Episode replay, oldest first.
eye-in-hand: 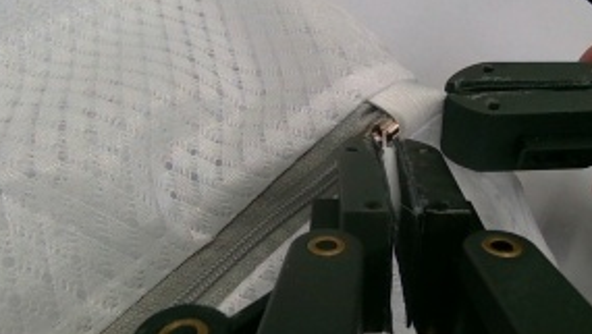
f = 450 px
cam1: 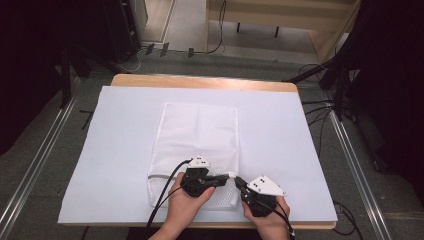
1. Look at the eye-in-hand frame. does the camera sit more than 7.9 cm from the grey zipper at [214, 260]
Yes.
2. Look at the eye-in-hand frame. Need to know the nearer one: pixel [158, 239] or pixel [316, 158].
Pixel [158, 239].
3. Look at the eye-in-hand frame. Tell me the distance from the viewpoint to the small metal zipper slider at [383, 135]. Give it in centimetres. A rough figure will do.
12 cm.
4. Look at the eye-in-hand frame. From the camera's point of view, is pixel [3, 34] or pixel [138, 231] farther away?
Pixel [3, 34].
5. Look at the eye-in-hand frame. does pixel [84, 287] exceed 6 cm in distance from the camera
Yes.
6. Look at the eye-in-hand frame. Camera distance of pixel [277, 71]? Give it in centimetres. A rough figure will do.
16 cm.
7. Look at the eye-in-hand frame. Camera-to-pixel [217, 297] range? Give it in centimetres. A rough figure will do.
11 cm.
